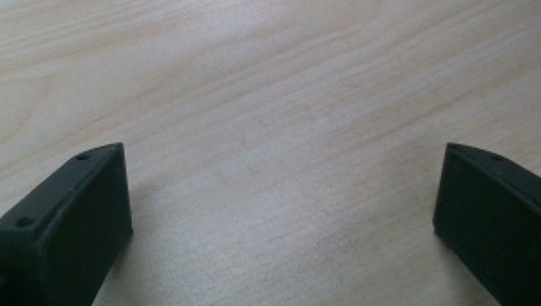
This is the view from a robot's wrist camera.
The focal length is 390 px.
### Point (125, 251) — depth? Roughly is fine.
Roughly 10 cm.

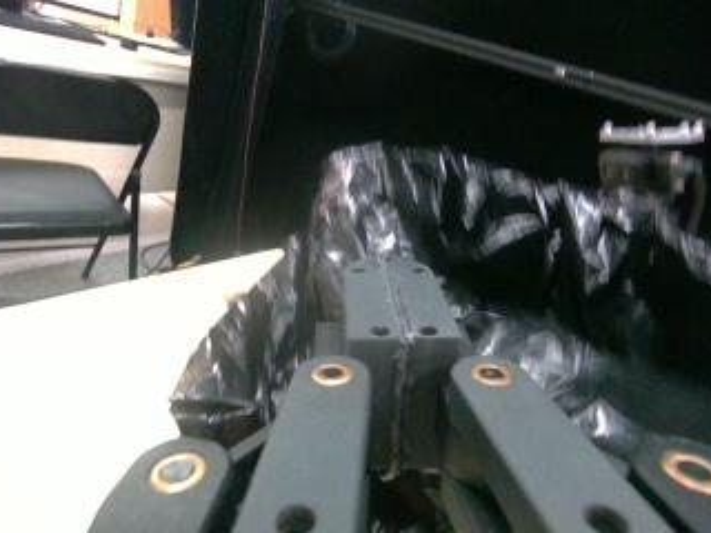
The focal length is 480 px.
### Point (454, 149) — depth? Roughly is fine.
Roughly 134 cm.

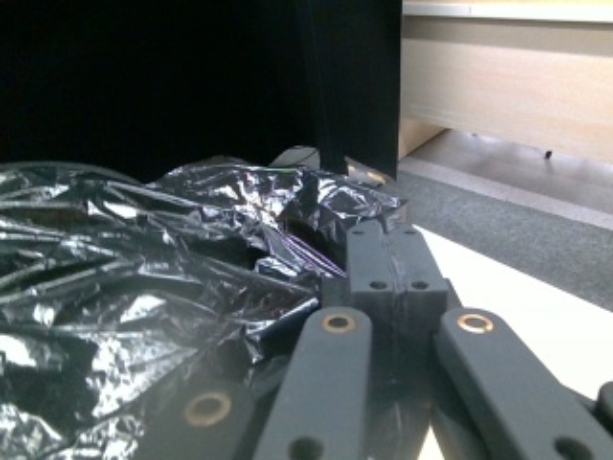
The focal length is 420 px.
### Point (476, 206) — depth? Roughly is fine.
Roughly 163 cm.

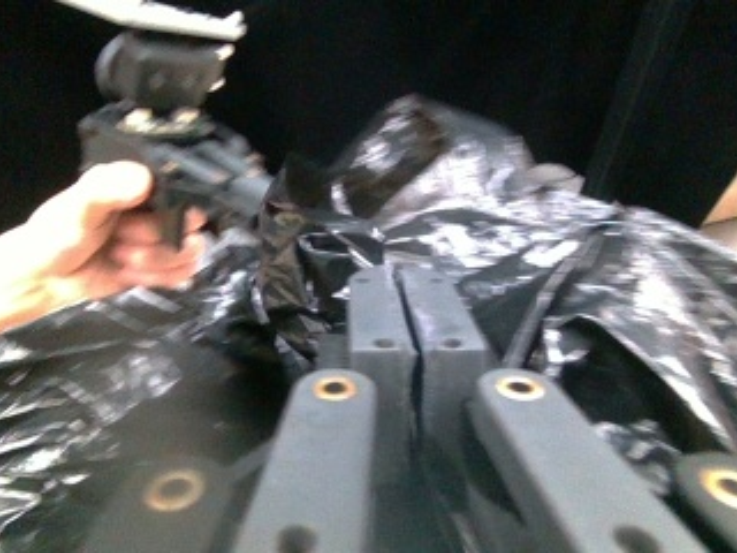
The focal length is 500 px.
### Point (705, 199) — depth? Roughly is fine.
Roughly 134 cm.

